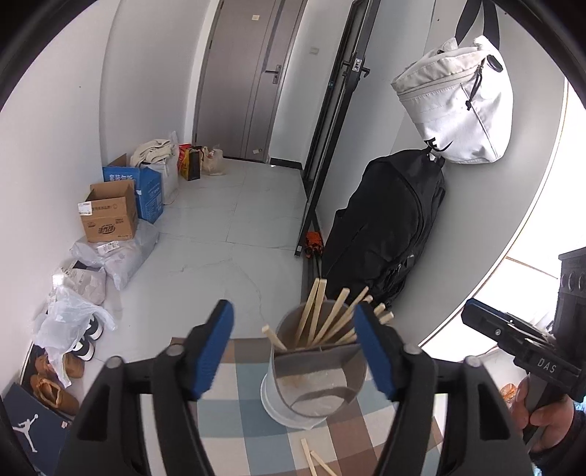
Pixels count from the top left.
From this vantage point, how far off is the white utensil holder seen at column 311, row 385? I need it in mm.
~244 millimetres
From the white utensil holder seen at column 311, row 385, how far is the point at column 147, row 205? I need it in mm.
~1211 millimetres
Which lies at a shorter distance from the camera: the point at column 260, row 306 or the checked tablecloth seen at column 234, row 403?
The checked tablecloth seen at column 234, row 403
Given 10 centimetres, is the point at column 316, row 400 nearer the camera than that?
Nope
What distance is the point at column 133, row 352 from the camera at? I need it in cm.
~60.4 centimetres
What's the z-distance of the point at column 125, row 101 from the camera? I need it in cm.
~82.0 centimetres
